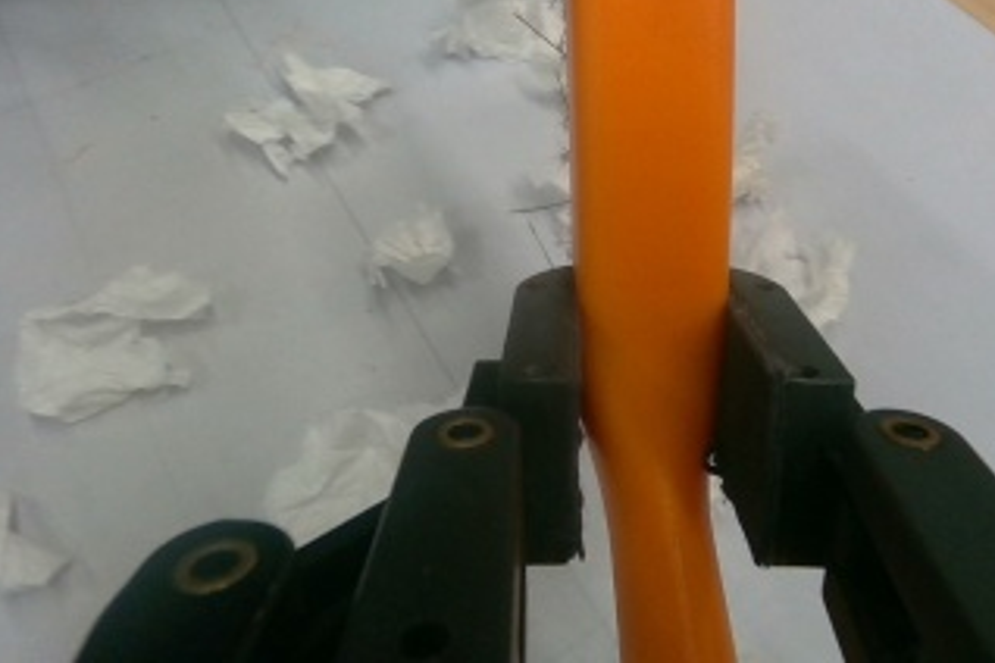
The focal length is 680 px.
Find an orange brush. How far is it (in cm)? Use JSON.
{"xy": [652, 148], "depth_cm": 8.8}
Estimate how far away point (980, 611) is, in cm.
4.8
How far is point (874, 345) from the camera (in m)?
0.24
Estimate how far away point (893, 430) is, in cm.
7.2
